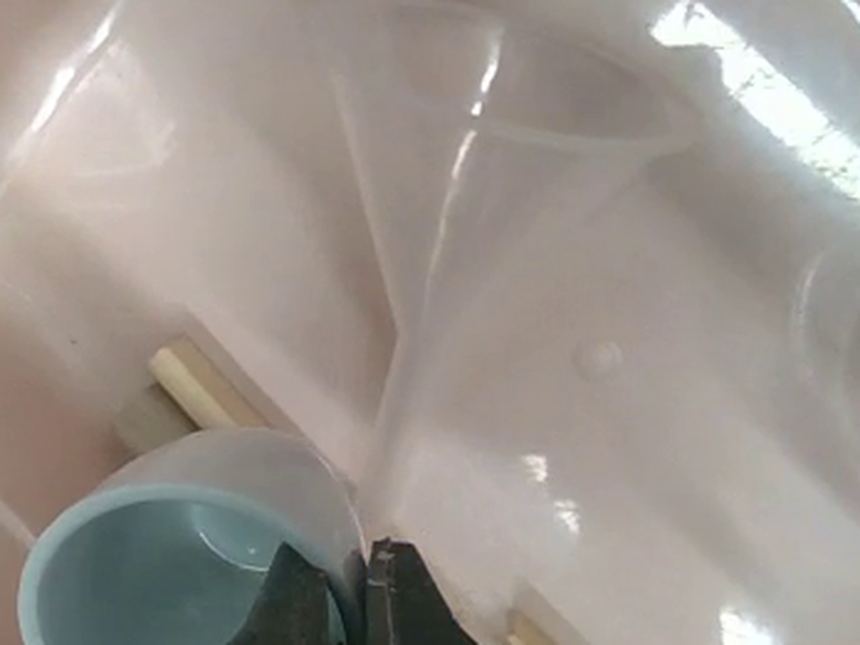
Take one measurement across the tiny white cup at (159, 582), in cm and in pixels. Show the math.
True size ≈ 4.4 cm
Opposite edges: (24, 640), (349, 502)
Size in the image = sqrt((349 - 24)^2 + (640 - 502)^2) = 353 px
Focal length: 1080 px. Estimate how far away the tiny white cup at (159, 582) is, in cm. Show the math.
Depth = focal length * true size / size in the image = 1080 * 4.4 / 353 = 13.5 cm
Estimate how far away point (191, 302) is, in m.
0.223
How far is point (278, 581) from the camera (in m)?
0.122
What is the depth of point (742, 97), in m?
0.189
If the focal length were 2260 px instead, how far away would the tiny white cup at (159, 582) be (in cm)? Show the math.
Depth = focal length * true size / size in the image = 2260 * 4.4 / 353 = 28.2 cm
